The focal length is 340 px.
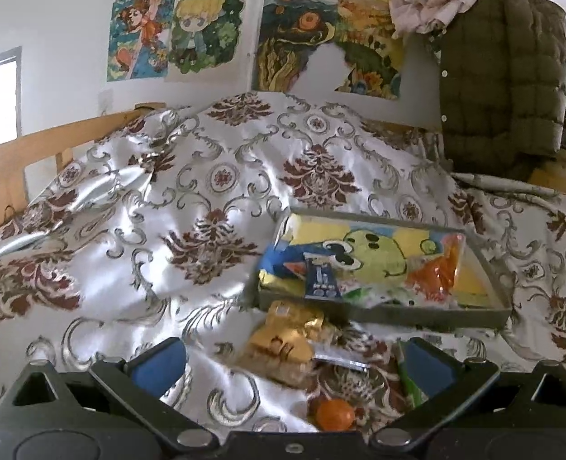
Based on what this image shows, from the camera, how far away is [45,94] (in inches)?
42.15

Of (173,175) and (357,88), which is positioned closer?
(173,175)

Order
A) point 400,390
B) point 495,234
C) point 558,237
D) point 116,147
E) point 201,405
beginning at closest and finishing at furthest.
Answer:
point 201,405 < point 400,390 < point 558,237 < point 495,234 < point 116,147

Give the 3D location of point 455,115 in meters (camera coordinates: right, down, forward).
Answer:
(0.500, -0.346, 0.863)

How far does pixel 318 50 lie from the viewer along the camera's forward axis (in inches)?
42.32

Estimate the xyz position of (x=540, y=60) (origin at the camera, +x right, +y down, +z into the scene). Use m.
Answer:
(0.629, -0.443, 0.581)

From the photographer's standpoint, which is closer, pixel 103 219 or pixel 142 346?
pixel 142 346

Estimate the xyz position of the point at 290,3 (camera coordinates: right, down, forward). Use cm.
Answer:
(1.7, -80.4, 100.3)

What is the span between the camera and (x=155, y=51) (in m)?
1.05

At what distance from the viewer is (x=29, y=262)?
30.6 centimetres

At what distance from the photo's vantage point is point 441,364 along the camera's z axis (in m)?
0.10

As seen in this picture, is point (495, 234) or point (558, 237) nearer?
point (558, 237)

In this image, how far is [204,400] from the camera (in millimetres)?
258

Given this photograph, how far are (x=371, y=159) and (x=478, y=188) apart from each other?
31.2cm

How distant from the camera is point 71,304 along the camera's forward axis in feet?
0.98

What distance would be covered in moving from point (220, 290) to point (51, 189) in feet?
1.40

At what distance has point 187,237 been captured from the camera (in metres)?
0.55

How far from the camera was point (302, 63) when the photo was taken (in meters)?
1.09

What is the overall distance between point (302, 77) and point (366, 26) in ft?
1.02

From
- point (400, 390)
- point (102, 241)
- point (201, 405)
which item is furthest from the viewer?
point (102, 241)

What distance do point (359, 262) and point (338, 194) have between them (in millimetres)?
191

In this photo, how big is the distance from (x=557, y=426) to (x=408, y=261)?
528mm

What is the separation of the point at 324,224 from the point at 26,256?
1.632 feet
